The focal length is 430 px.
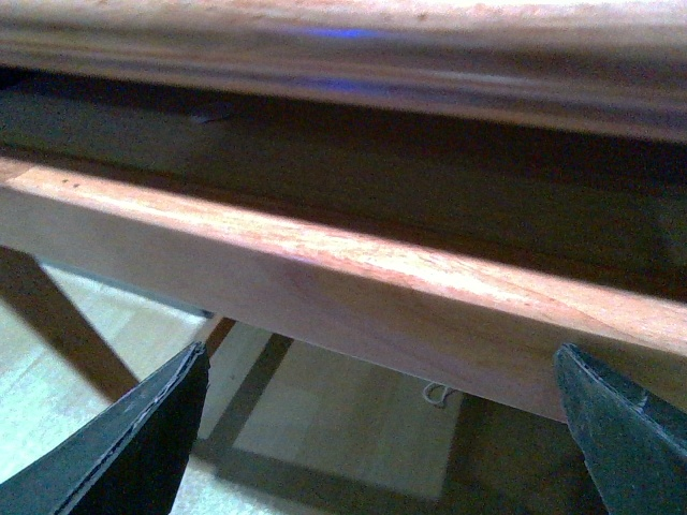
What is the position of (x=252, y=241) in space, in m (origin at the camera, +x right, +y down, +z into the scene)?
(-0.026, -0.006, 0.120)

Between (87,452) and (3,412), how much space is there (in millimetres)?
1047

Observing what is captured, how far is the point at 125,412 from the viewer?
0.07 meters

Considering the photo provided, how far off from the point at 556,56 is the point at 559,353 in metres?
0.06

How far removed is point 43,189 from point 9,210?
0.097ft

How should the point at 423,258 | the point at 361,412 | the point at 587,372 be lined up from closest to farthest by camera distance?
the point at 587,372
the point at 423,258
the point at 361,412

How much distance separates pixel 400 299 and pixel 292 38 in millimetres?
66

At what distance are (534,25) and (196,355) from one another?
9.0cm

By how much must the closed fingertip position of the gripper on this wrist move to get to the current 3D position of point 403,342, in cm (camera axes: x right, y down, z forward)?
(0.9, 0.1, 2.3)

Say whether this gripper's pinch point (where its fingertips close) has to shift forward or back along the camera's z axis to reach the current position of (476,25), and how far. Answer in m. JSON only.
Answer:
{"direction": "back", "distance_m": 0.027}

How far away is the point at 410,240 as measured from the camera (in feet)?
0.38

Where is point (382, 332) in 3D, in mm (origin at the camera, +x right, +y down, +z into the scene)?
(11, 20, 123)

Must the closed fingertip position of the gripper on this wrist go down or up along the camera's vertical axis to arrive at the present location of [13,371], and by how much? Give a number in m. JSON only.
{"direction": "down", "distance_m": 0.208}

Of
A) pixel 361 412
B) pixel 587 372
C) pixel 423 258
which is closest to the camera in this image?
pixel 587 372

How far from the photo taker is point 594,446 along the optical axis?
87 mm

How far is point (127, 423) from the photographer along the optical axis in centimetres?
7.1

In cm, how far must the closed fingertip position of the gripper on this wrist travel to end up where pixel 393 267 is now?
2.4

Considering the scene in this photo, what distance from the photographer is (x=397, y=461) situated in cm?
77.0

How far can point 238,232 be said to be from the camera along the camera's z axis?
0.402 ft

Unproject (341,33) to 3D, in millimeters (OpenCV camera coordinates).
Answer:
(0, -44, 81)

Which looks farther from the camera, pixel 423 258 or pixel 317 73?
pixel 423 258

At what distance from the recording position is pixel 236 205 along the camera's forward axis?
0.13 meters

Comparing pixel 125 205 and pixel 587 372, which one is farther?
pixel 125 205

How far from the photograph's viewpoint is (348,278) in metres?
0.11

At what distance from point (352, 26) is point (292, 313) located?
0.275ft

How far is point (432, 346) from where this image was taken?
119mm

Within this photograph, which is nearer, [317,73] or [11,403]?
[317,73]
